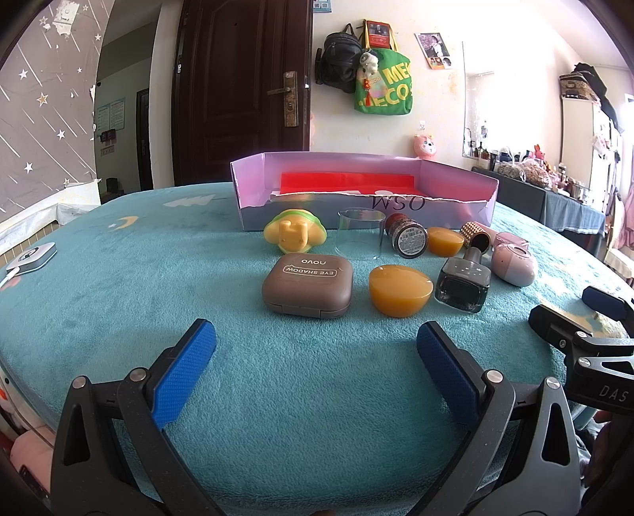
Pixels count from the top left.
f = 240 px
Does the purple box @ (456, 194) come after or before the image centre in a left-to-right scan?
After
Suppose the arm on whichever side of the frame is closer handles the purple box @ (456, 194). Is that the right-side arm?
Yes
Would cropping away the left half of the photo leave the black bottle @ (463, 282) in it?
Yes
